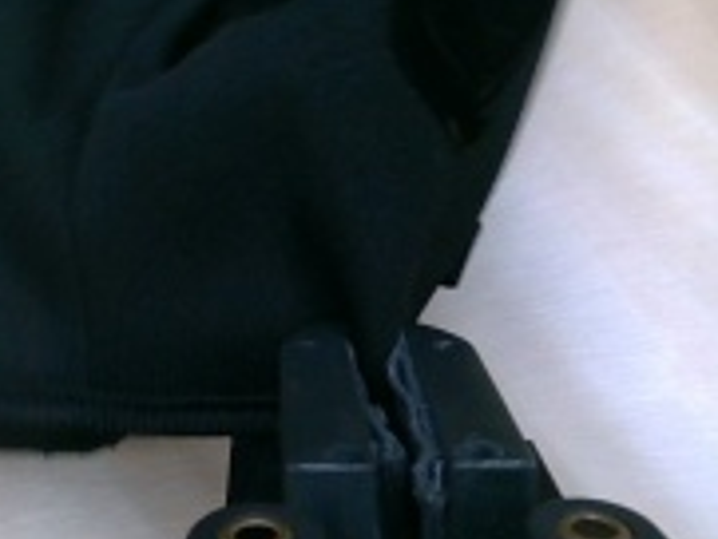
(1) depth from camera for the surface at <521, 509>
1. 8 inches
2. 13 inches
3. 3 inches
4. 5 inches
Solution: 3
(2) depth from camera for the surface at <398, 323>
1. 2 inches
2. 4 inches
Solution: 2
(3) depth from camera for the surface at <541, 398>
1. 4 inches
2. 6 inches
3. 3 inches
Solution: 2
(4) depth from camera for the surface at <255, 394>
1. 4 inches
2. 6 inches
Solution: 1
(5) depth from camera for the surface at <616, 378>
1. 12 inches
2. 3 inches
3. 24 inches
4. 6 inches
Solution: 4
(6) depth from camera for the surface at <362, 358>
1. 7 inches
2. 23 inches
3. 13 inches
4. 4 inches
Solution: 4
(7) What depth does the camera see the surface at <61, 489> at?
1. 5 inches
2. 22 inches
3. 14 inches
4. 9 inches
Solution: 1
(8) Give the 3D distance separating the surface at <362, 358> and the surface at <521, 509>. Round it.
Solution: 1 inch
